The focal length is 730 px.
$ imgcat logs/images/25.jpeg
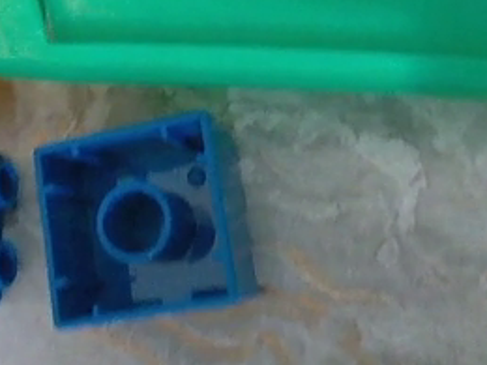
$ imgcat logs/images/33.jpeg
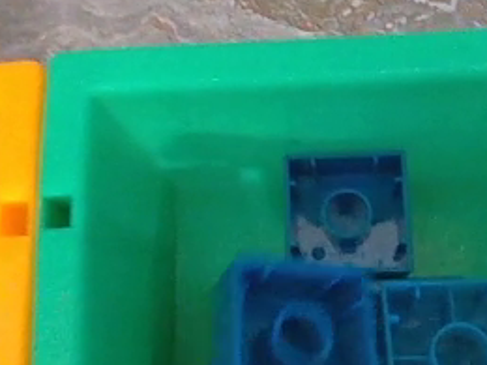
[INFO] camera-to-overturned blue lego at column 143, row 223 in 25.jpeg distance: 130 millimetres
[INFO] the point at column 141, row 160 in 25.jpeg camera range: 132 millimetres
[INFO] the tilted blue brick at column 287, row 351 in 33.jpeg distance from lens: 161 millimetres
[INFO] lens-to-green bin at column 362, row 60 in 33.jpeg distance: 143 millimetres
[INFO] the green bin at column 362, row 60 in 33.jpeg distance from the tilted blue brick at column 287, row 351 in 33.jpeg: 65 millimetres
